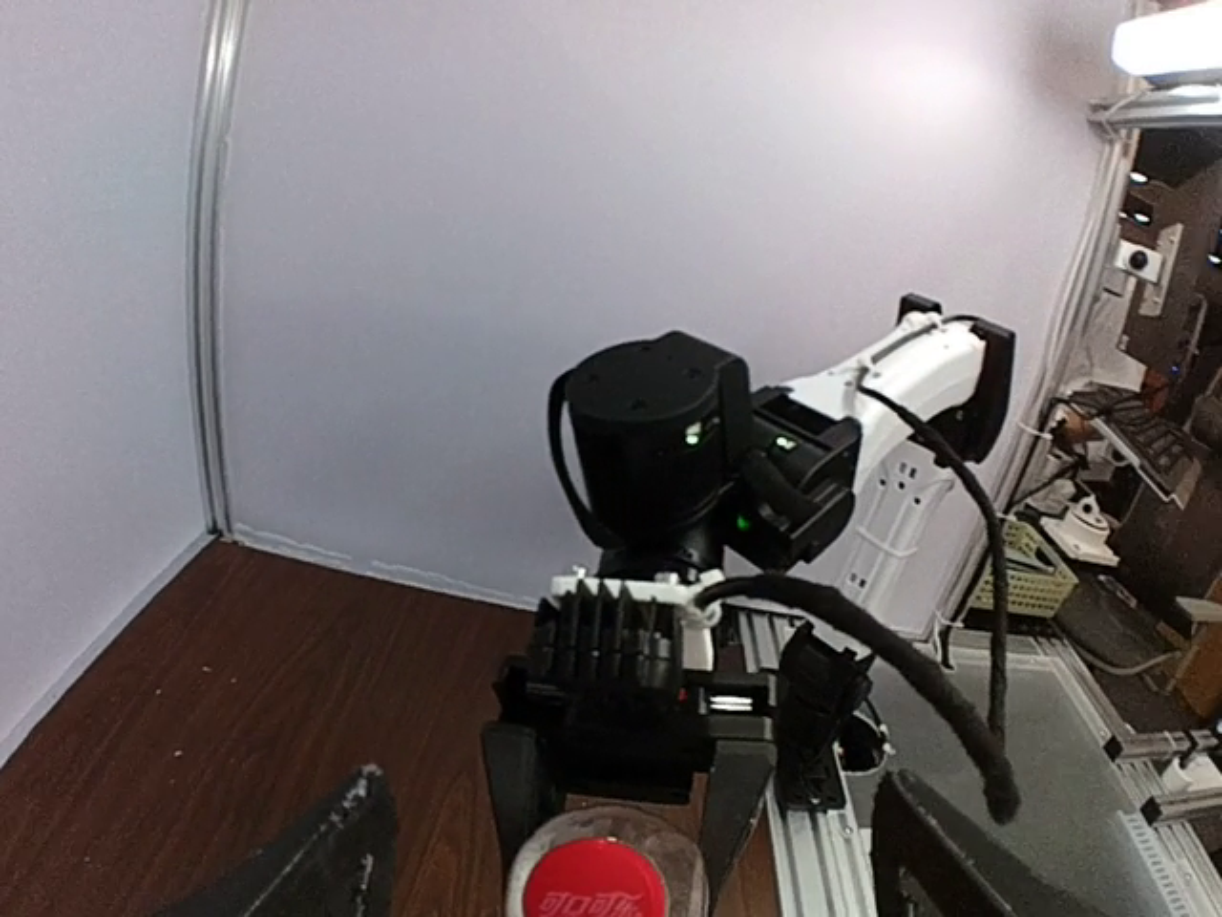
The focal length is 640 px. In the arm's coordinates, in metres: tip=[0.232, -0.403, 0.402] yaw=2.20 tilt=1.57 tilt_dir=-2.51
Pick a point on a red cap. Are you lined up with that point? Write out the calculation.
Red cap: pixel (592, 877)
Spot straight below the gripper: (610, 899)
Error right in the image ≈ -0.004 m
Error up in the image ≈ 0.005 m
Image right, in the arm's axes = (cos(yaw), sin(yaw)) = (cos(2.20), sin(2.20)) = (-0.589, 0.808)
Image up, in the arm's axes = (-sin(yaw), cos(yaw)) = (-0.808, -0.589)
Move = error right × image right + error up × image up = -0.004 × (-0.589, 0.808) + 0.005 × (-0.808, -0.589) = (-0.002, -0.006) m
Goal = tip + move = (0.232, -0.403) + (-0.002, -0.006) = (0.230, -0.409) m
Distance to move = √((-0.002)² + (-0.006)²) = 0.006 m
Lined up (within 0.02 m)? 0.006 < 0.02, so yes
